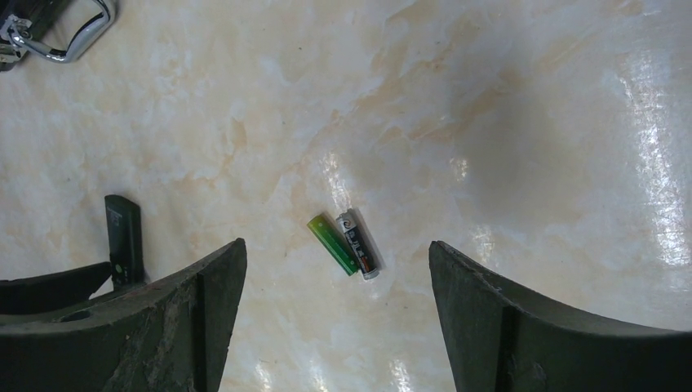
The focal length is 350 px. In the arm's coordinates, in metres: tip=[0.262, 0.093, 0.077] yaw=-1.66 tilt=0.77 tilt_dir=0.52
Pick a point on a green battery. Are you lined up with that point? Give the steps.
Green battery: pixel (330, 237)
Going straight down, the gripper lands at: (393, 207)
Gap right in the picture: about -0.039 m
Gap up in the picture: about -0.024 m
Picture right, in the arm's axes = (cos(yaw), sin(yaw)) = (cos(-1.66), sin(-1.66)) = (-0.089, -0.996)
Picture up, in the arm's axes = (-sin(yaw), cos(yaw)) = (0.996, -0.089)
Move = gap right * picture right + gap up * picture up = -0.039 * (-0.089, -0.996) + (-0.024) * (0.996, -0.089) = (-0.020, 0.041) m
Target = tip + move = (0.262, 0.093) + (-0.020, 0.041) = (0.242, 0.134) m
Distance to move = sqrt((-0.020)^2 + 0.041^2) = 0.046 m
Lined up (within 0.02 m)? 0.046 >= 0.02, so no
